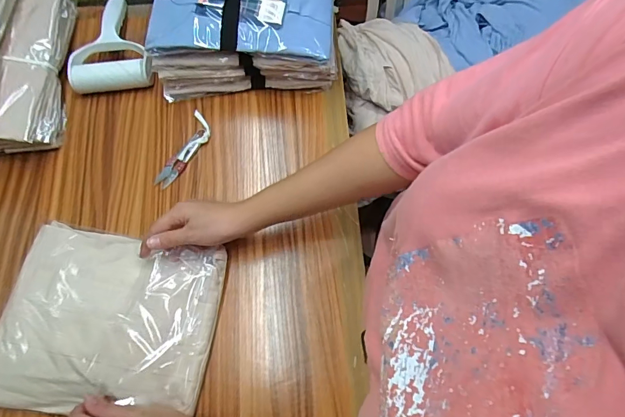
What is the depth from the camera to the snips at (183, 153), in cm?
57.6
